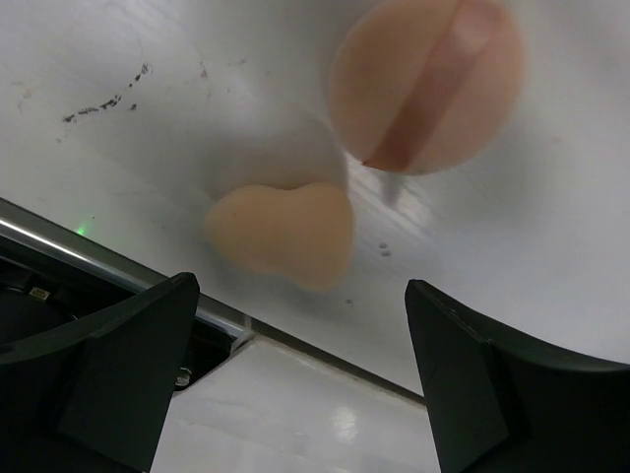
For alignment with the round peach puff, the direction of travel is right.
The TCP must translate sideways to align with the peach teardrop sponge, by 0.6 centimeters left.
